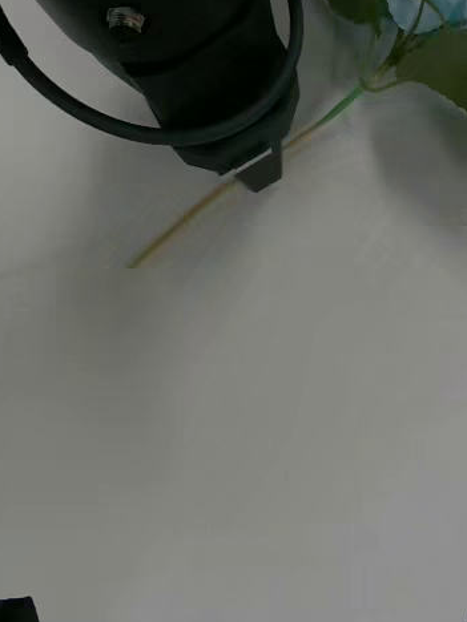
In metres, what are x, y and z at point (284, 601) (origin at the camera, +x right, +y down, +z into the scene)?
(0.029, 0.168, 0.288)

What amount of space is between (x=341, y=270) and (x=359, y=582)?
182mm

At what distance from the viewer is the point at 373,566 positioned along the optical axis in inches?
11.23

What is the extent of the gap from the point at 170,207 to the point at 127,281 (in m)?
0.053

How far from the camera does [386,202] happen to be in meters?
0.317

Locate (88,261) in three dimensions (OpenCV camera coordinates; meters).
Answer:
(-0.091, -0.031, 0.333)

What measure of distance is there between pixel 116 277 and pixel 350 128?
170mm

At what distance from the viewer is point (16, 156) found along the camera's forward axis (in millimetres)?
350

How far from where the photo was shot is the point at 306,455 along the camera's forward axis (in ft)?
0.982

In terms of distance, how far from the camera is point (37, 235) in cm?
34.0

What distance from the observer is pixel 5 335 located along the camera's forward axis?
332 millimetres

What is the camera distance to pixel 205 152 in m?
0.241

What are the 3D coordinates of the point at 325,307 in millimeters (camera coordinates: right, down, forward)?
(54, -2, 311)

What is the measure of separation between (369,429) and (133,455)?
141 mm

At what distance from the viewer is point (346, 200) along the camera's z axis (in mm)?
320

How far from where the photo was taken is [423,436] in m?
0.293

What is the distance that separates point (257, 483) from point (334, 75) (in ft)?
0.830

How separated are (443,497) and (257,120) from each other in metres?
0.224
